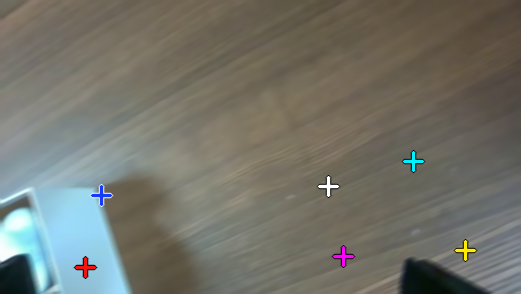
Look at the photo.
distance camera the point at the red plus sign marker Depth: 14 inches.
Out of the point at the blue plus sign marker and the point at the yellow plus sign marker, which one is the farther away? The point at the blue plus sign marker, it's more distant.
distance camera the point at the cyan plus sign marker 15 inches.
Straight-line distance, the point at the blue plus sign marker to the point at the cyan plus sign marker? Best guess: 13 inches.
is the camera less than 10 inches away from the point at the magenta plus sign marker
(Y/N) N
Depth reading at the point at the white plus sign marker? It's roughly 15 inches from the lens.
